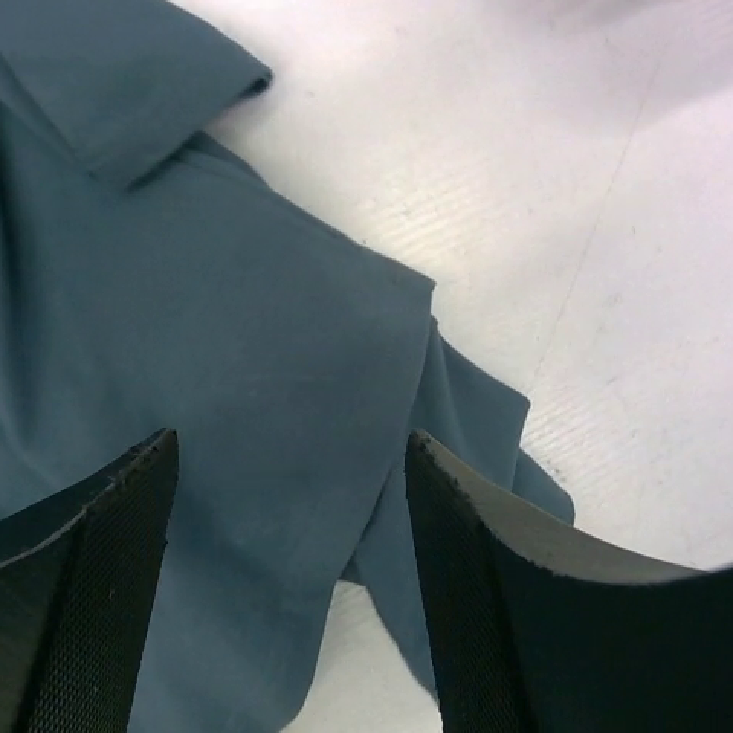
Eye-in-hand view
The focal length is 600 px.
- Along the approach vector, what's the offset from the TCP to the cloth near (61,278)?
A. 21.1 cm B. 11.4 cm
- B
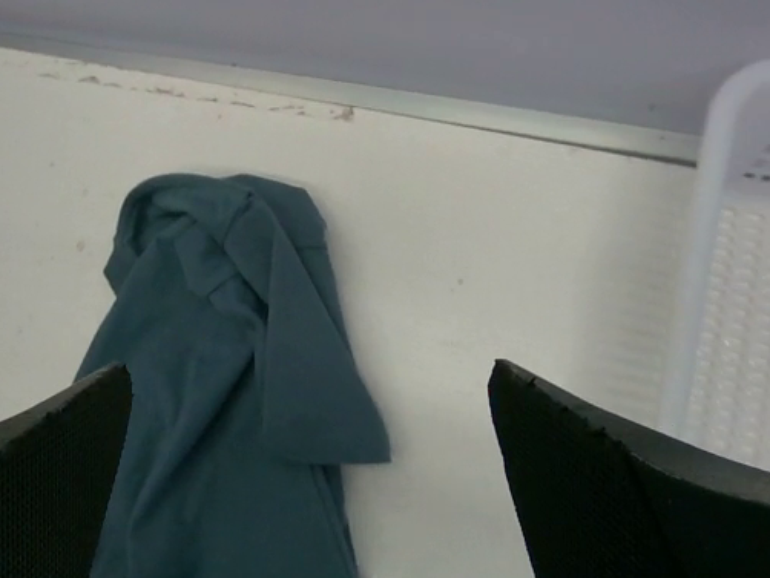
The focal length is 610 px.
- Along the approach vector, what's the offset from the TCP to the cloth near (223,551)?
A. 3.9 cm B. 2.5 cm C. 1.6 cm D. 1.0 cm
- A
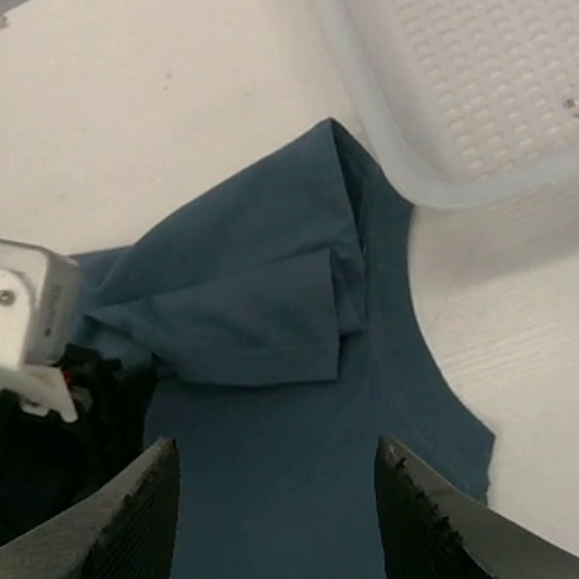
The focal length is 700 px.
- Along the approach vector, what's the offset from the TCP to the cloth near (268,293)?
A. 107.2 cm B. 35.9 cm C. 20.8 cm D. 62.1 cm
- C
